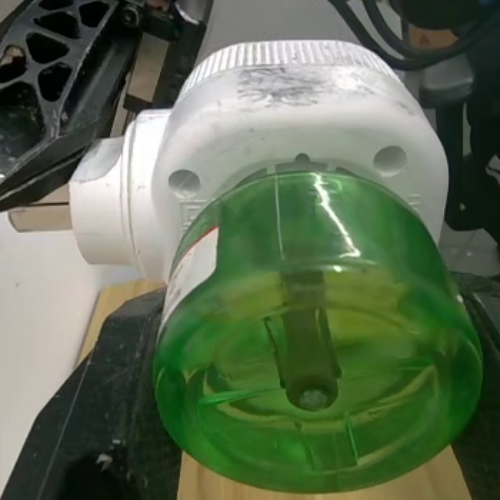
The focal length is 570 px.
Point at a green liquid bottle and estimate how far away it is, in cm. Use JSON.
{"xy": [319, 356], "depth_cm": 6.7}
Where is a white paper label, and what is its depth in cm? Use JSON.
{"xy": [195, 267], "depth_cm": 7.2}
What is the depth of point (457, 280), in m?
0.08
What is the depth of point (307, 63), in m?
0.09
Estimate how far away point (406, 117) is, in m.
0.09
